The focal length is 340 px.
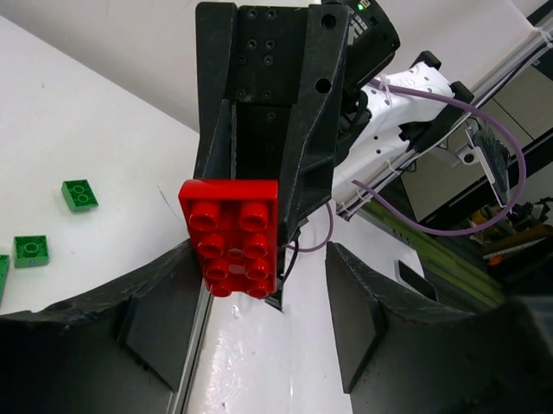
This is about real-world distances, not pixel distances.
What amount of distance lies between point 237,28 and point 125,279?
0.480 ft

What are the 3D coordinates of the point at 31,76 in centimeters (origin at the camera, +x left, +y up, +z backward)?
(42.4, 23.2, -58.1)

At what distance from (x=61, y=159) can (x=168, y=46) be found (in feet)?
1.08

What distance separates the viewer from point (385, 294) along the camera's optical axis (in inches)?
3.36

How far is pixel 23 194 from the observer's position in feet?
1.46

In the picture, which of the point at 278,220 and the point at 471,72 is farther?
the point at 471,72

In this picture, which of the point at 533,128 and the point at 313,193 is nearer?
the point at 313,193

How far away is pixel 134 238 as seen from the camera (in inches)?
19.81

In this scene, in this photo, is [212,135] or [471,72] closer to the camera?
[212,135]

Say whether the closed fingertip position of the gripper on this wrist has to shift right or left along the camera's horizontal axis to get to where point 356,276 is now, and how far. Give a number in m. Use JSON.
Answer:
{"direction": "right", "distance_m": 0.030}

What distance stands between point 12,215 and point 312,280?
1.640 feet

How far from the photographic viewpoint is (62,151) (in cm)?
52.3

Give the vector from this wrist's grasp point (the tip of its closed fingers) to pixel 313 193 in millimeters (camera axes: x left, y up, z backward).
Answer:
(-27, 26, -44)

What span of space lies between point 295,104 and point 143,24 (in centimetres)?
65.7

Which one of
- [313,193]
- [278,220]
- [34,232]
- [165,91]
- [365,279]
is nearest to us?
[365,279]

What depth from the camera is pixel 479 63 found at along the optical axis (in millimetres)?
644

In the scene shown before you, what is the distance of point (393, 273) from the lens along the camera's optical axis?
875 mm

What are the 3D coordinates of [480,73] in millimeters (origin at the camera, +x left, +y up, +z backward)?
(-400, 268, -657)

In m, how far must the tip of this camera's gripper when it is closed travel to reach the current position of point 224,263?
0.02

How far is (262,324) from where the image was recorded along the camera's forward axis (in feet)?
1.77

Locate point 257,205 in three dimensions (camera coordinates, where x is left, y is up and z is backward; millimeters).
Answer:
(6, 1, -108)

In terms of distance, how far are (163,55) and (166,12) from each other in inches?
3.30

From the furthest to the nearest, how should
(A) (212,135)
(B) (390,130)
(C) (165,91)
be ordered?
(C) (165,91)
(B) (390,130)
(A) (212,135)

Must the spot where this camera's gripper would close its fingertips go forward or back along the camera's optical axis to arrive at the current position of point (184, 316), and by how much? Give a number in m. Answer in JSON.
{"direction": "back", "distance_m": 0.029}

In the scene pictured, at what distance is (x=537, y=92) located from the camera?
114.22 inches

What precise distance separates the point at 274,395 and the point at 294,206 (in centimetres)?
42.6

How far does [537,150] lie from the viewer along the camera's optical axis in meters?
2.76
